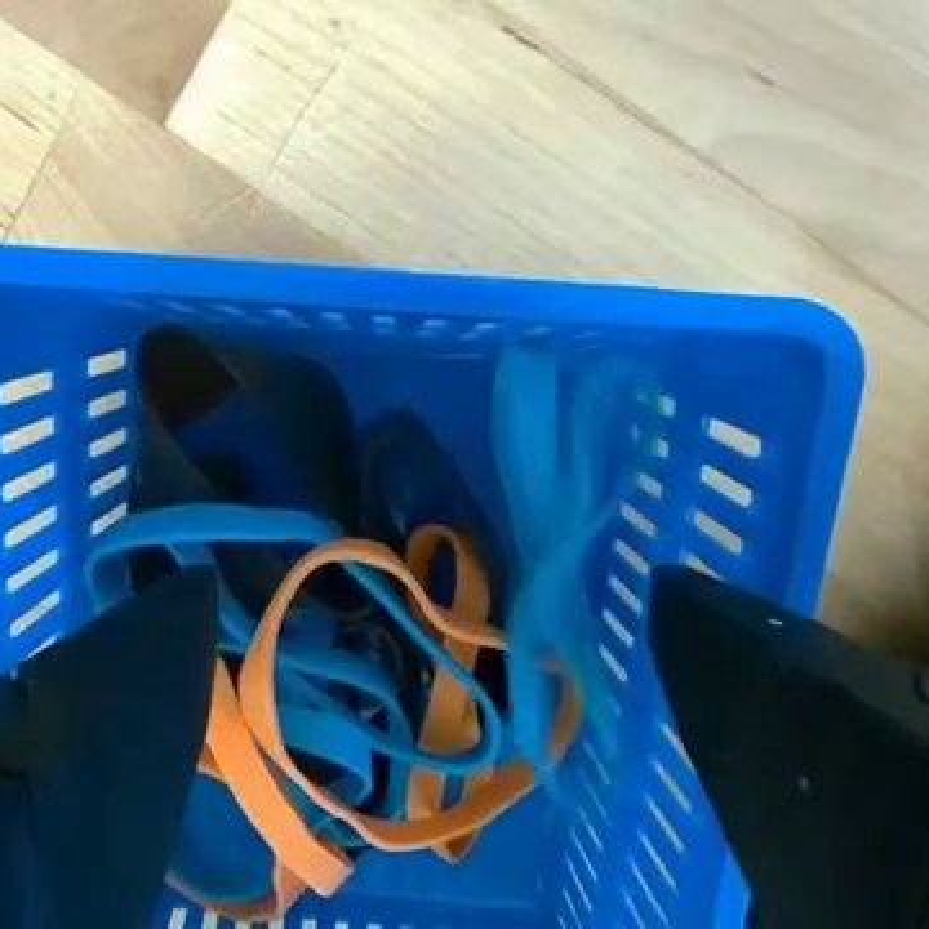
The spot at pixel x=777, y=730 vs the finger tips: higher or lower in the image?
In the image, the spot at pixel x=777, y=730 appears lower than the finger tips.
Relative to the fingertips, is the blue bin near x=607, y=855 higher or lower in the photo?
In the photo, the blue bin near x=607, y=855 appears lower than the fingertips.
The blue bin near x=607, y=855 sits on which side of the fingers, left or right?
The answer is right.
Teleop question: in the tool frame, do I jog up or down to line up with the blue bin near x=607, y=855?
It's down.
